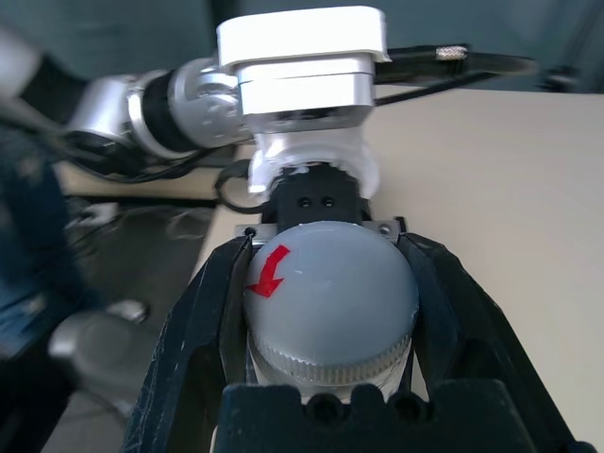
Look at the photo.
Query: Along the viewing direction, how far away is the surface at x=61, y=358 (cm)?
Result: Seen from the camera, the surface at x=61, y=358 lies at a depth of 42.0 cm.
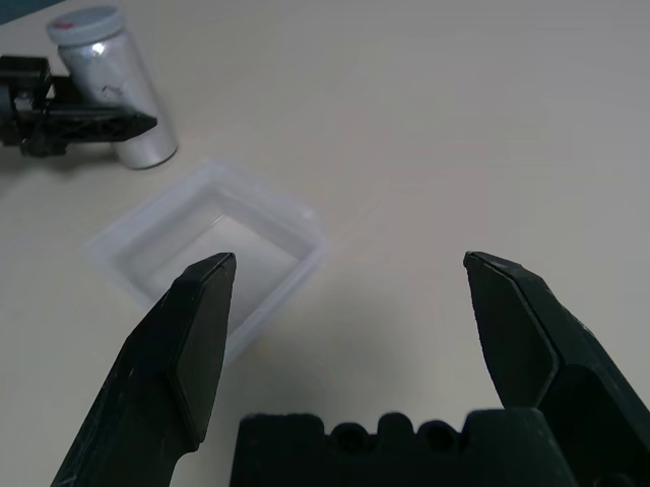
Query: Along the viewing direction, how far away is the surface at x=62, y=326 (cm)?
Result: Seen from the camera, the surface at x=62, y=326 lies at a depth of 25.5 cm.
